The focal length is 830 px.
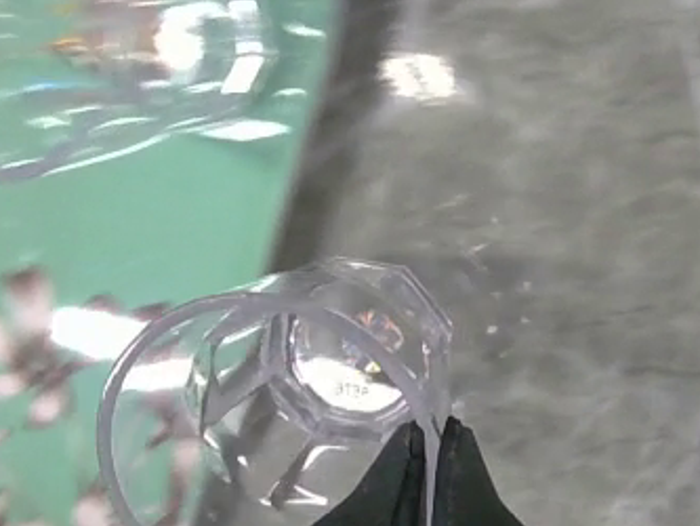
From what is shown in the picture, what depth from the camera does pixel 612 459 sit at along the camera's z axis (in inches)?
8.25

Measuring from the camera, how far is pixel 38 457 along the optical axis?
27.7cm

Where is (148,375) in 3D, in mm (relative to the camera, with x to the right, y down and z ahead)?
(-60, 34, 258)

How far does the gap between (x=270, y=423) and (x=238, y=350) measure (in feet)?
0.08

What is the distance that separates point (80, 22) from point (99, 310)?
0.08m

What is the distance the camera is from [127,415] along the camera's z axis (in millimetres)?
264

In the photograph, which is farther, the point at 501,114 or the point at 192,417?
the point at 192,417

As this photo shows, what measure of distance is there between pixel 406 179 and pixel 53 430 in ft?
0.47

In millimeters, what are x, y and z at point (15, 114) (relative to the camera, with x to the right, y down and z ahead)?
(-94, -41, 254)

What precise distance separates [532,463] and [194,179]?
12.1 centimetres

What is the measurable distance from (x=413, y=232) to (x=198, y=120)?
2.54 inches

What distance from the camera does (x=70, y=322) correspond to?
0.857 feet

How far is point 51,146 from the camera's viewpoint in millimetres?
252

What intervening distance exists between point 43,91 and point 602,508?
0.19 metres

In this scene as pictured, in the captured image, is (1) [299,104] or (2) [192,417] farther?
(2) [192,417]

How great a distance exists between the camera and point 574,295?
0.21m

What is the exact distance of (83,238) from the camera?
25.4cm

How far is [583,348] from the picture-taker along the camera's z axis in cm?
20.8

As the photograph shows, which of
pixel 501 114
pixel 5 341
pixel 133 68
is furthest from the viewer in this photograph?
pixel 5 341

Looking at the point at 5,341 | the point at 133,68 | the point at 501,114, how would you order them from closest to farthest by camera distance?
the point at 501,114 < the point at 133,68 < the point at 5,341

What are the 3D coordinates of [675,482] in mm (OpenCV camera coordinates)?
(85, 57, 204)

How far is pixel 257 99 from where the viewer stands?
222mm

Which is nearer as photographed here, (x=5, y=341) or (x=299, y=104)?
(x=299, y=104)
